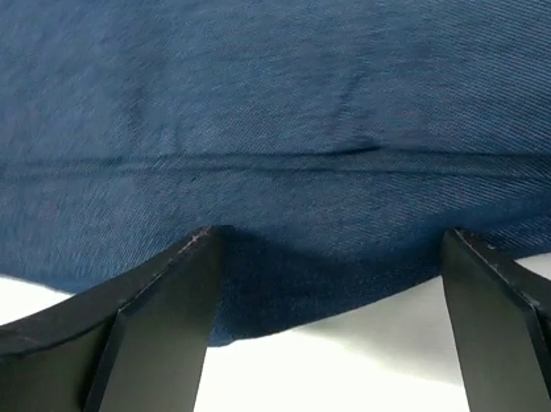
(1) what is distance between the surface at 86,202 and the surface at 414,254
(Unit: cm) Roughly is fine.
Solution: The real-world distance between the surface at 86,202 and the surface at 414,254 is approximately 10 cm.
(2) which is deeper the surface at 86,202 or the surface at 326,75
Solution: As for the surface at 86,202 and the surface at 326,75, the farther away is the surface at 86,202.
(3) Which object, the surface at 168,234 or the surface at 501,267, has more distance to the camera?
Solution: Looking at the surface at 168,234 and the surface at 501,267, the one further back is the surface at 168,234.
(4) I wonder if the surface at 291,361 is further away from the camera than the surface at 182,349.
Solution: yes
